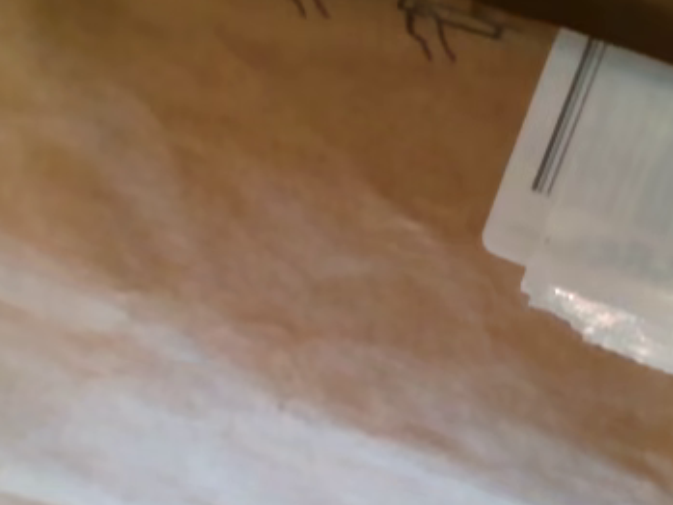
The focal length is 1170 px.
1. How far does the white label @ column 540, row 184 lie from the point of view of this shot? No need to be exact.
The white label @ column 540, row 184 has a depth from the camera of 18 cm.
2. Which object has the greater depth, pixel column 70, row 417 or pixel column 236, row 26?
Comparing pixel column 236, row 26 and pixel column 70, row 417, the more distant object is pixel column 70, row 417.
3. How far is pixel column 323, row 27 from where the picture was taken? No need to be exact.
In camera coordinates, pixel column 323, row 27 has a depth of 19 cm.
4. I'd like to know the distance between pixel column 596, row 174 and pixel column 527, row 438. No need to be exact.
Taking depth into account, pixel column 596, row 174 and pixel column 527, row 438 are 5 cm apart.
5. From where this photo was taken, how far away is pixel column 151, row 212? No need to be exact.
Pixel column 151, row 212 appears at a camera distance of 20 cm.
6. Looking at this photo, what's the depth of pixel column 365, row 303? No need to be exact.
Measured from the camera, pixel column 365, row 303 is 20 cm away.
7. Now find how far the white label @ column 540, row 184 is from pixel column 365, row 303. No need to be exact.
Measured point to point, pixel column 365, row 303 and the white label @ column 540, row 184 are 4 cm apart.
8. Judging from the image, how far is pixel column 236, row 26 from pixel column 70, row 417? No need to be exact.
From pixel column 236, row 26 to pixel column 70, row 417 it is 11 cm.
